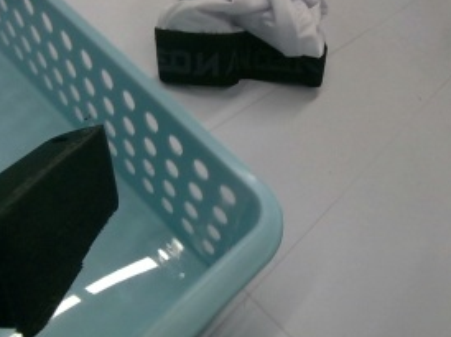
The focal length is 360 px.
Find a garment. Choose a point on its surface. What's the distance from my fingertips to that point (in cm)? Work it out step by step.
Where the fingertips would meet: at (285, 155), depth ≈ 10.8 cm
Garment: at (239, 30), depth ≈ 24.7 cm
Ahead = object depth - fingertip depth = 24.7 - 10.8 = 13.9 cm
Right of the fingertips ≈ -2.6 cm
Down from the fingertips ≈ -9.3 cm
Total distance = sqrt(ahead^2 + right^2 + down^2) = sqrt(13.9^2 + (-2.6)^2 + (-9.3)^2) = 16.9 cm
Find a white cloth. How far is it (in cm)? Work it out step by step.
Location: (270, 4)
Edge pixels: (160, 15), (323, 15)
Apparent span = 323 - 160 = 163 px
Actual span ≈ 11.1 cm
Distance = focal length * actual span / apparent span = 360 * 11.1 / 163 = 24.5 cm
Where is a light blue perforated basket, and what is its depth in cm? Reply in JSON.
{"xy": [18, 61], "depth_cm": 21.7}
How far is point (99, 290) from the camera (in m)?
0.168
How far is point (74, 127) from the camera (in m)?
0.211
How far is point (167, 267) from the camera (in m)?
0.181
